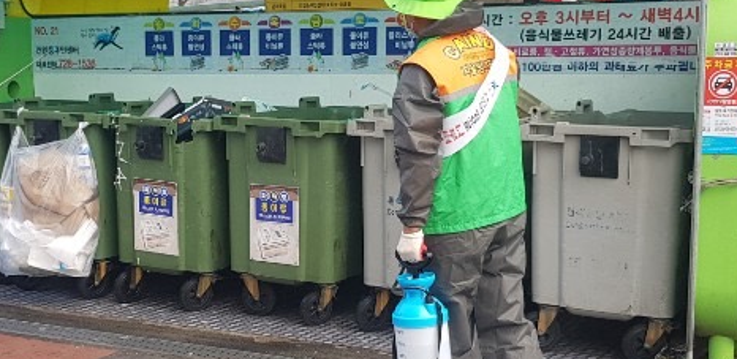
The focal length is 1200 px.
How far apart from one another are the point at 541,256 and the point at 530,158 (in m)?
0.47

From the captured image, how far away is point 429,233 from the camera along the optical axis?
167 inches

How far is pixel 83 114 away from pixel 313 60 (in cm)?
156

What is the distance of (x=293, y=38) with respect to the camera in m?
7.65

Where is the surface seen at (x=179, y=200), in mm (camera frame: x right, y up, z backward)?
(-1053, -115, -6601)

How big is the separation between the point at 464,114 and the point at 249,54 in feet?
12.7

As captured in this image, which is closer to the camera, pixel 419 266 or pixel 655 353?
pixel 419 266

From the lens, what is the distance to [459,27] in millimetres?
4220

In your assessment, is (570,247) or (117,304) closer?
(570,247)

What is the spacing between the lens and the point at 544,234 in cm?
572

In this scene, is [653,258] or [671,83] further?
[671,83]

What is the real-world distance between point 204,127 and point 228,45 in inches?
59.9

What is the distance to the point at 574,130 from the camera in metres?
5.54

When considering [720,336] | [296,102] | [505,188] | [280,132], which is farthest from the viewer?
[296,102]

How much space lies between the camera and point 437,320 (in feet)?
13.8

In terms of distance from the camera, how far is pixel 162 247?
669 cm

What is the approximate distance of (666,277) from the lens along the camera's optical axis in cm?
544

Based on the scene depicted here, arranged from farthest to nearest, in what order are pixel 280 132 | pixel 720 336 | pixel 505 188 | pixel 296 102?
pixel 296 102 > pixel 280 132 > pixel 720 336 > pixel 505 188

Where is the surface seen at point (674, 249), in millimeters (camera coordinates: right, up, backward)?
(1354, -310, -5432)

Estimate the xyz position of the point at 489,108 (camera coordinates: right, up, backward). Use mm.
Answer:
(418, 247, -4213)

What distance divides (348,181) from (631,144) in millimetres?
1588

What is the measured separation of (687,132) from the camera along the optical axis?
5.29 metres

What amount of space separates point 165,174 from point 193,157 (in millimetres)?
217
